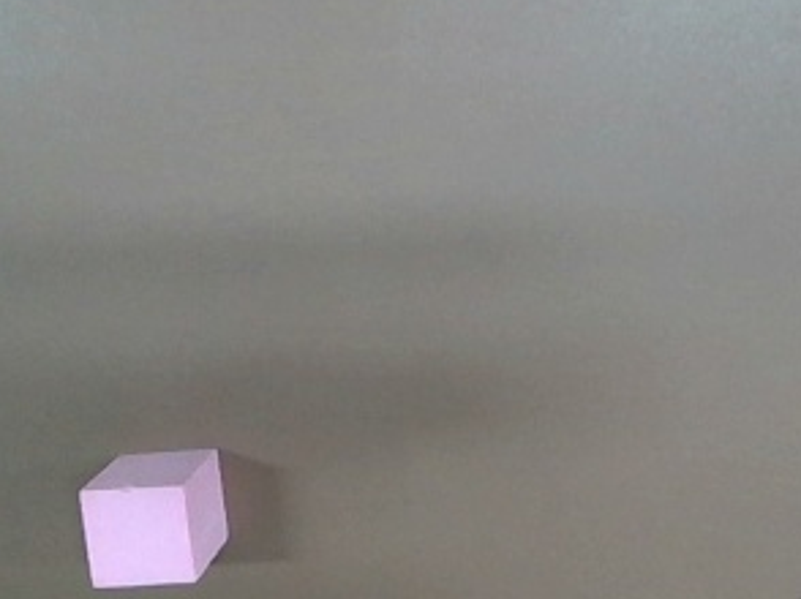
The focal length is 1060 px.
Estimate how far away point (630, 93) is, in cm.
61.3
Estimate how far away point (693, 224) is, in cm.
62.4
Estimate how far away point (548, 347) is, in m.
0.639
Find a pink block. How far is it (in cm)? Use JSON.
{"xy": [153, 507], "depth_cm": 59.5}
